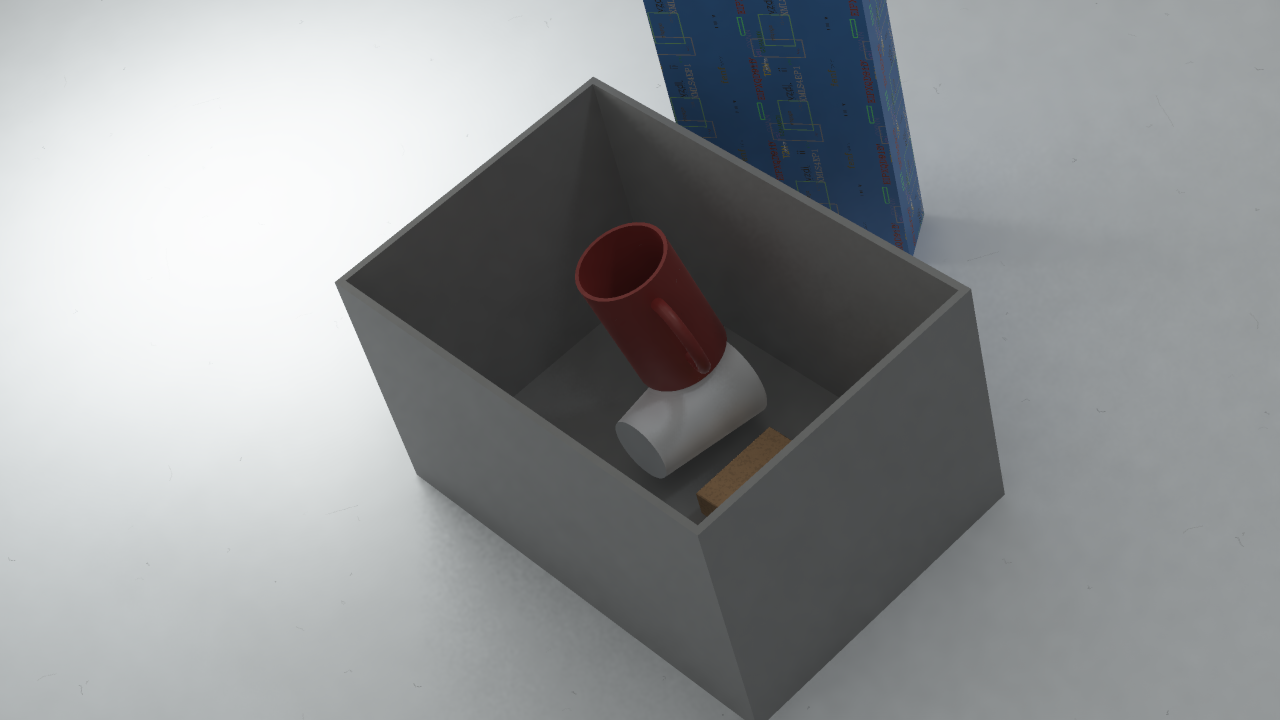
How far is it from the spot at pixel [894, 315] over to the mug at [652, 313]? 0.17 meters
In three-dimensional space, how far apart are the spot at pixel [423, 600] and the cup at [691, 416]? 0.24 meters
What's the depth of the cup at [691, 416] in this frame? 1.88 meters
